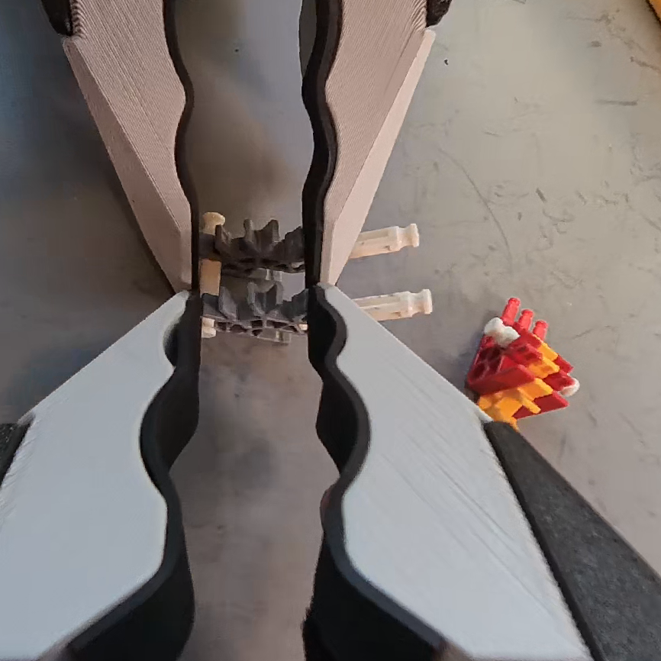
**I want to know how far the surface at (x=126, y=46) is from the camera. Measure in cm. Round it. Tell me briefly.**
It's roughly 12 cm from the lens.

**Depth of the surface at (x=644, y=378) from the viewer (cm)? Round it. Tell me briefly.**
The surface at (x=644, y=378) sits about 24 cm away.

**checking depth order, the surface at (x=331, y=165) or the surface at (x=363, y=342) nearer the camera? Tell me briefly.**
The surface at (x=363, y=342), by the look of it.

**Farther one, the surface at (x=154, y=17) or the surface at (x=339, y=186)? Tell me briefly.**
I think the surface at (x=339, y=186).

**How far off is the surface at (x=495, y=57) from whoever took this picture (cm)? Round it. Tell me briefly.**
I'd say 26 cm.

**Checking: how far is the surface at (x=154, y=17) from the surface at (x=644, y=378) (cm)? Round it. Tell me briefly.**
Close to 20 cm.

